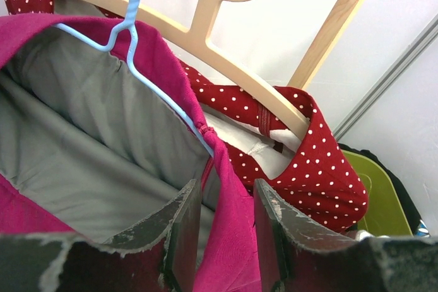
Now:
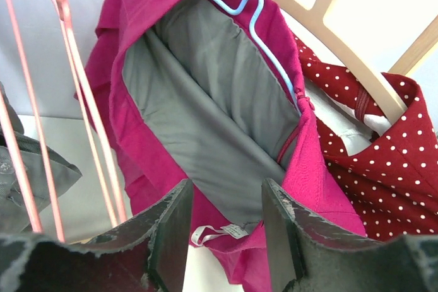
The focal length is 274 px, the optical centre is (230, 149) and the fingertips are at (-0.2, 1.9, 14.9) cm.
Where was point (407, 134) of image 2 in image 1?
[316, 145]
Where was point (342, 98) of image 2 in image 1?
[244, 118]
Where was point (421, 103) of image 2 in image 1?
[319, 114]
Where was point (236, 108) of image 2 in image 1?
[138, 151]
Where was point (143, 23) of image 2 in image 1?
out of view
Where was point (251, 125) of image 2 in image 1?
[160, 166]
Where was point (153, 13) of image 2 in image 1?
out of view
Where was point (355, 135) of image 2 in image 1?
[263, 149]
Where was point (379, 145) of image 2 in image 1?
[297, 162]
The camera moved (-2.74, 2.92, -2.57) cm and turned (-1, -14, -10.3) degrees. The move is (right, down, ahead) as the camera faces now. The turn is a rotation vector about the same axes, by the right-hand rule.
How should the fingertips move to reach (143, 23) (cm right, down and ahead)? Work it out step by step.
Match in image 1: out of view, so can't triangulate
Depth: about 22.9 cm
Right of the camera: about -7.4 cm
Down from the camera: about -10.7 cm
Offset = (right, down, depth) - fingertips = (-7.4, -10.7, 22.9) - (-0.2, 1.9, 14.9) = (-7.2, -12.6, 8.0) cm
Is that point where the fingertips would close? no
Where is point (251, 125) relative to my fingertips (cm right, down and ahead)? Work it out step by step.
Match in image 1: (160, 166)
Lens distortion: small
Corrected for the turn = (160, 166) rotated by (1, 14, 10.3) degrees = (227, 154)
Parallax in y = 154 - 125 = 29 px
Pixels from centre = 154 - 149 = 5 px
Depth = (focal length * move down - pixels from centre * move ahead) / parallax = (274 * 2.92 - 5 * (-2.57)) / 29 = (800.08 - (-12.85)) / 29 = 812.93 / 29 = 28.0 cm
Right of the camera = (x - centre x) * depth / focal length = (251 - 230) * 28.0 / 274 = 2.1 cm
Down from the camera = (y - centre y) * depth / focal length = (125 - 149) * 28.0 / 274 = -2.5 cm
Offset = (right, down, depth) - fingertips = (2.1, -2.5, 28.0) - (-0.2, 1.9, 14.9) = (2.3, -4.4, 13.1) cm
Is that point where the fingertips would close? no
